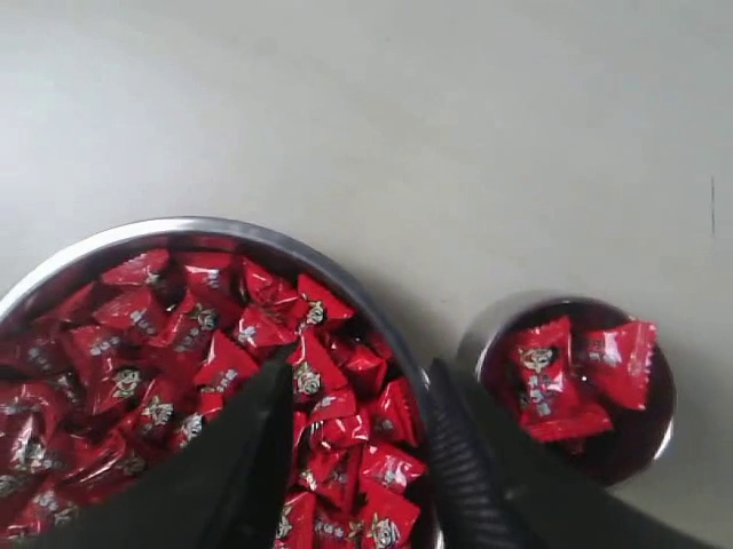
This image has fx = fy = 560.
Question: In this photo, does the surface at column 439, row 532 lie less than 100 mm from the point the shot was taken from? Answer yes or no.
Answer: No

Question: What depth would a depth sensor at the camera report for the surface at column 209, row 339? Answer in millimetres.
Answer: 265 mm

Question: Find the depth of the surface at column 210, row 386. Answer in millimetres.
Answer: 268 mm

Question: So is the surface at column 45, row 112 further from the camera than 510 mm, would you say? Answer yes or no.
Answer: No

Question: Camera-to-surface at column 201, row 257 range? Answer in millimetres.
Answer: 266 mm

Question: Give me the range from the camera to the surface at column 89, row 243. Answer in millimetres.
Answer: 258 mm

